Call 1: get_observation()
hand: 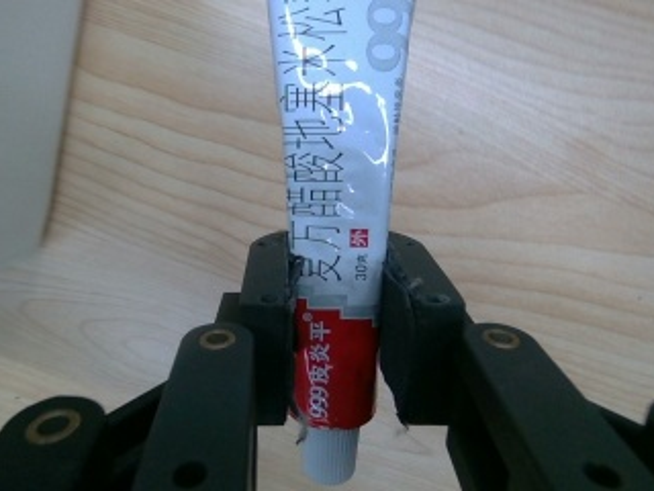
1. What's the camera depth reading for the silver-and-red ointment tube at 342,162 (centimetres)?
About 8.3 centimetres.
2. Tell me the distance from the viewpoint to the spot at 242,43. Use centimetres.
About 17.4 centimetres.
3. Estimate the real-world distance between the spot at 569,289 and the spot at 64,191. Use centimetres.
About 22.2 centimetres.
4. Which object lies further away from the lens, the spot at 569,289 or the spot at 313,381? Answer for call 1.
The spot at 569,289.
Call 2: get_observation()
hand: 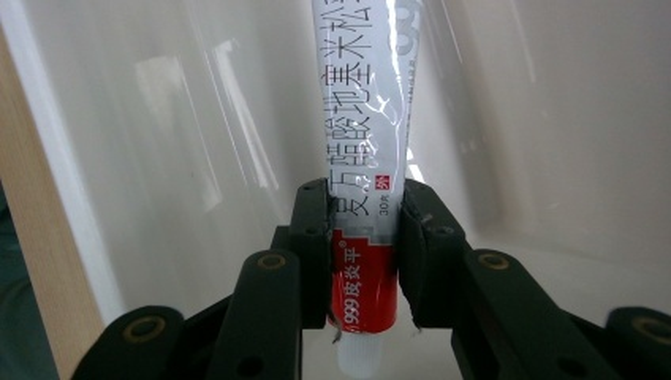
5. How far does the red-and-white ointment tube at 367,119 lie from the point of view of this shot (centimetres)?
About 8.4 centimetres.
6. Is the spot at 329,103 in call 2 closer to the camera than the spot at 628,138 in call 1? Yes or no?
Yes.
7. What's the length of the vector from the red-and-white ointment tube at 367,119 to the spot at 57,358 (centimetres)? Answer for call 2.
About 26.2 centimetres.
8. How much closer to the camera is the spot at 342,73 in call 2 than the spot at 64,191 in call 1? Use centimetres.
10.3 centimetres.
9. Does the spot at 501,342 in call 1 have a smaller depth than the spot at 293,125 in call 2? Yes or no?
Yes.
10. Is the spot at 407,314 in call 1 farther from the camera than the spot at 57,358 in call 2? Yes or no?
No.
